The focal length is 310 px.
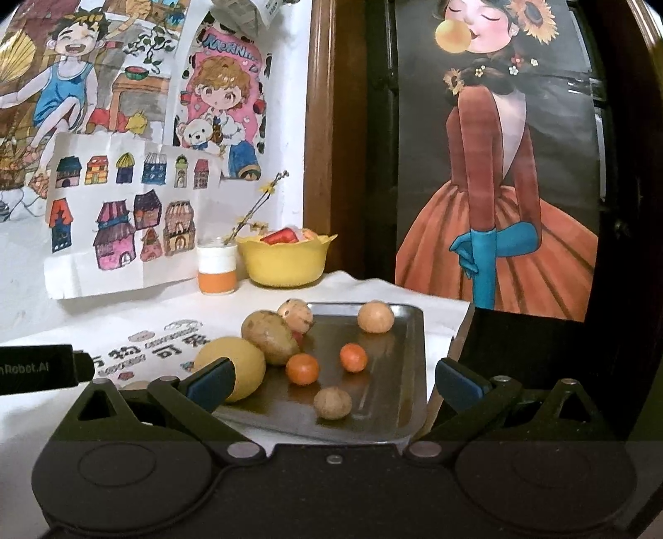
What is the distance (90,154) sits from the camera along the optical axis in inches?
13.44

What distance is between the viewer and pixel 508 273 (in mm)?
753

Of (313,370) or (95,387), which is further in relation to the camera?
(313,370)

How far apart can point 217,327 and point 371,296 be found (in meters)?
0.296

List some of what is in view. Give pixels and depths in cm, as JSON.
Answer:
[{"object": "brownish oblong fruit", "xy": [267, 336], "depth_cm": 30.5}, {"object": "big yellow round fruit", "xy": [243, 365], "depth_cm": 24.0}, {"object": "tan round fruit", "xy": [375, 317], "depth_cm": 39.0}, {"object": "yellow bowl", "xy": [286, 261], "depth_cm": 58.8}]

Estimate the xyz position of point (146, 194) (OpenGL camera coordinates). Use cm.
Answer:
(-32.3, 15.7, -44.4)

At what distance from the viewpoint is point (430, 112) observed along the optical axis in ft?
2.482

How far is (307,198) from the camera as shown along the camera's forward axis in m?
0.756

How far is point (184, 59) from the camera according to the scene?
1.431 ft

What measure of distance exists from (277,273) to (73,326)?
1.304 feet

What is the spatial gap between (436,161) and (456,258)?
276 mm

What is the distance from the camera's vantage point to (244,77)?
581 millimetres

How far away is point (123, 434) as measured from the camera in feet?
0.167

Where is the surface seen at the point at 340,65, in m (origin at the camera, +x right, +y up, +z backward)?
(0.015, 0.589, -0.675)

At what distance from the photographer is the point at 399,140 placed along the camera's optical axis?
2.691 feet

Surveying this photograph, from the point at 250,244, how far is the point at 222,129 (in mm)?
268

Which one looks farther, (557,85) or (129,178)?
(557,85)

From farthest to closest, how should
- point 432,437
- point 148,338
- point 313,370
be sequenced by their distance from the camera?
1. point 148,338
2. point 313,370
3. point 432,437
